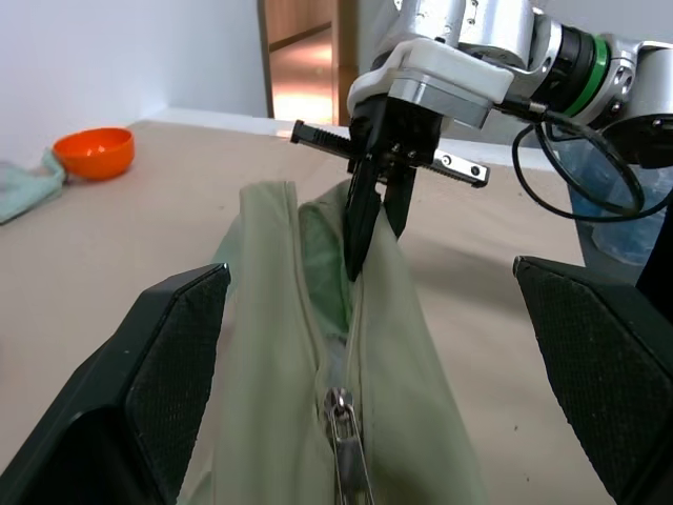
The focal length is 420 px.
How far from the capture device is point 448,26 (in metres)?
0.231

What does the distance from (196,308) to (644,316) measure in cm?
7.9

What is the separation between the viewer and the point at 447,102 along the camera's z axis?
0.595 ft

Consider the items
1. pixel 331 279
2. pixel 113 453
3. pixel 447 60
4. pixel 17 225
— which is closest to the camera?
pixel 113 453

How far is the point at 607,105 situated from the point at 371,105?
17.4 centimetres

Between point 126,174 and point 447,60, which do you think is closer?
point 447,60

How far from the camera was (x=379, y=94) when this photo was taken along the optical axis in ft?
0.751

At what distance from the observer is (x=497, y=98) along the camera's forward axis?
184mm

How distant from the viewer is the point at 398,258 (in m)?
0.227

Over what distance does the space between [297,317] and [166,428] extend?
12.8 centimetres

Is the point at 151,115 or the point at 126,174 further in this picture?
the point at 151,115

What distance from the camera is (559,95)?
0.923ft

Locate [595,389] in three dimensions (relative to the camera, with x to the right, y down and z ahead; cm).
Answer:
(4.5, 2.4, 7.2)

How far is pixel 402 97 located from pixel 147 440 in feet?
0.545

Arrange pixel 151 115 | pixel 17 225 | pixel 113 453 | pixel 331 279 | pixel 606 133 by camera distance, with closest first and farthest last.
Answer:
pixel 113 453, pixel 331 279, pixel 606 133, pixel 17 225, pixel 151 115

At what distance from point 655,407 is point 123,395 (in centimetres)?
7.6

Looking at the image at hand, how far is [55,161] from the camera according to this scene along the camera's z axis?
22.01 inches

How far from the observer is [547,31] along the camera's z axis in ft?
0.861

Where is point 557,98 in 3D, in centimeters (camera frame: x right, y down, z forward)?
(15.1, -10.6, 28.4)

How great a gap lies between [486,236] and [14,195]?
1.899 ft

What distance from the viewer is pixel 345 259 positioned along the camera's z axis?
22.9 cm

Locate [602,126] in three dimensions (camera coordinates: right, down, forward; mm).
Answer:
(191, -91, 298)
